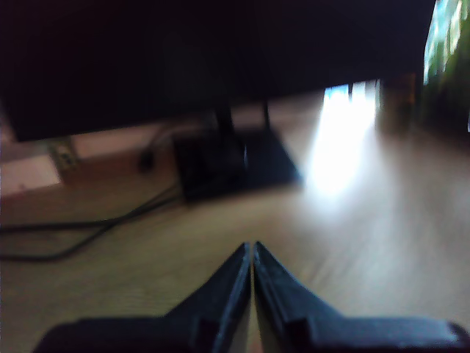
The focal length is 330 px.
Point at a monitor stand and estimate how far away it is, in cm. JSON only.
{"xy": [222, 162], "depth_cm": 45.2}
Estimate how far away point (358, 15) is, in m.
0.427
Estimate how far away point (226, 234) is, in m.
0.402
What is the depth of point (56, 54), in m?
0.382
